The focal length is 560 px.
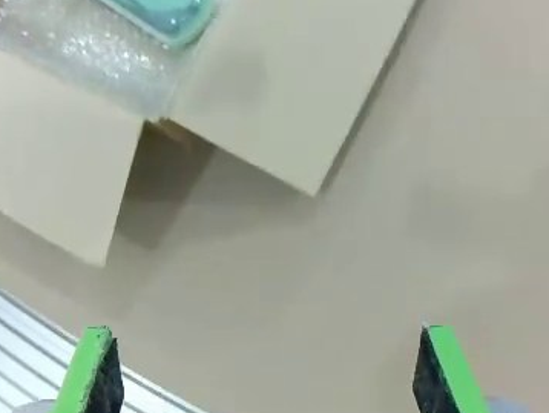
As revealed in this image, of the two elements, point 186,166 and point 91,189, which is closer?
point 91,189

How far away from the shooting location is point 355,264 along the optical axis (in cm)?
41.8

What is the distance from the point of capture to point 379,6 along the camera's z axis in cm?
39.3

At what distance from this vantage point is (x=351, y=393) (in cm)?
40.9

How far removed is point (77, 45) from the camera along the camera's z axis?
1.437 feet

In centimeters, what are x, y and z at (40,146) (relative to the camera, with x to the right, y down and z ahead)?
(-16.5, -4.1, 36.6)

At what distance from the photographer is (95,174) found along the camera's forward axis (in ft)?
1.180

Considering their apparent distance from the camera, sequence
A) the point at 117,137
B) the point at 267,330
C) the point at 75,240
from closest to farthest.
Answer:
the point at 117,137 < the point at 75,240 < the point at 267,330

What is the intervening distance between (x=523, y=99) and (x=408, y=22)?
114 mm

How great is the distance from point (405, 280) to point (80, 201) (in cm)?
24.6

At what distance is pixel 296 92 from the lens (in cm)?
37.9

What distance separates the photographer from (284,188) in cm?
42.9

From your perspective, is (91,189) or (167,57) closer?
(91,189)

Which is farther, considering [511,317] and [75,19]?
[75,19]

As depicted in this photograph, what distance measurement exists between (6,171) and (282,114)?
210mm

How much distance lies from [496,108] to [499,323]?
0.171 m

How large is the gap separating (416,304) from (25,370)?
1.488 feet

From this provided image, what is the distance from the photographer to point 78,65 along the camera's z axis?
425 millimetres

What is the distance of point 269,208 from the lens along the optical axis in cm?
42.9

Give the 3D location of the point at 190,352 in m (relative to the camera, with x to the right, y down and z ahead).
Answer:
(-0.067, 0.115, 0.427)

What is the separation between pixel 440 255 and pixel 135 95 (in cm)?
26.5

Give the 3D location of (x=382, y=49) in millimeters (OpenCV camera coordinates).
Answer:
(81, -118, 402)

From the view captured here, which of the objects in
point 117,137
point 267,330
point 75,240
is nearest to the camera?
point 117,137
